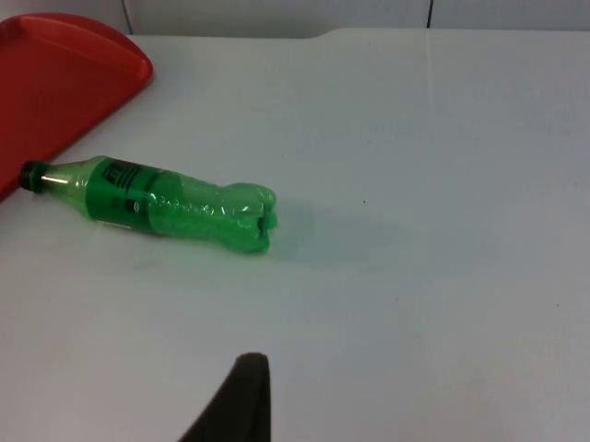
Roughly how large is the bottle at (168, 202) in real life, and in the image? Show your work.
Real size ~ 23.8 cm
Edges: (19, 175), (276, 223)
Size in the image = sqrt((276 - 19)**2 + (223 - 175)**2) = 261 px
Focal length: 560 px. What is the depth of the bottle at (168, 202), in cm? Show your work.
Distance = focal length * real size / size in the image = 560 * 23.8 / 261 = 51.1 cm
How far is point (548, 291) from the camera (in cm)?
45.5
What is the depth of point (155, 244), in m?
0.504
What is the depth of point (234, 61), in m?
0.692
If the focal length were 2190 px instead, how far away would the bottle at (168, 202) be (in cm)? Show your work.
Distance = focal length * real size / size in the image = 2190 * 23.8 / 261 = 199.7 cm
